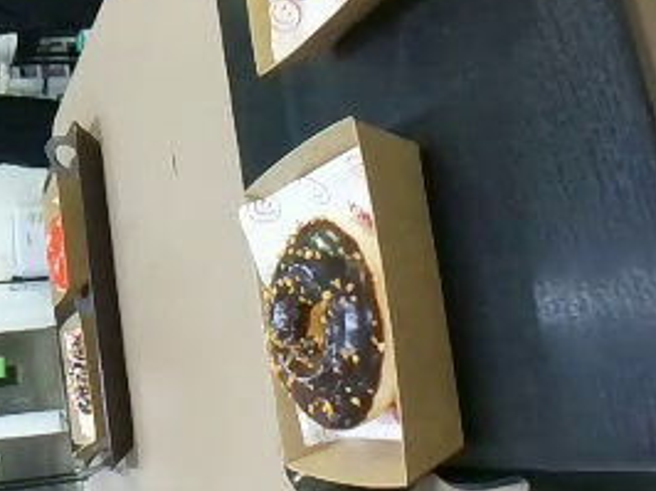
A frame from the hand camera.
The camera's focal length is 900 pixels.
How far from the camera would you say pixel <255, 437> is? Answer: Around 0.568m.
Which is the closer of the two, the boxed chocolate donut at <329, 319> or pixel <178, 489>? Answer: The closer one is the boxed chocolate donut at <329, 319>.
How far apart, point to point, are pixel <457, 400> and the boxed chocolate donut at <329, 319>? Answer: Best guess: 0.065m.
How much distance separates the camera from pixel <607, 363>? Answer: I'd estimate 0.275m.
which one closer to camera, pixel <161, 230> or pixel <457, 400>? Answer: Pixel <457, 400>, by the look of it.
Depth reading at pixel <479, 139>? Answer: Estimated at 0.328m.
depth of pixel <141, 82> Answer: Around 0.768m.
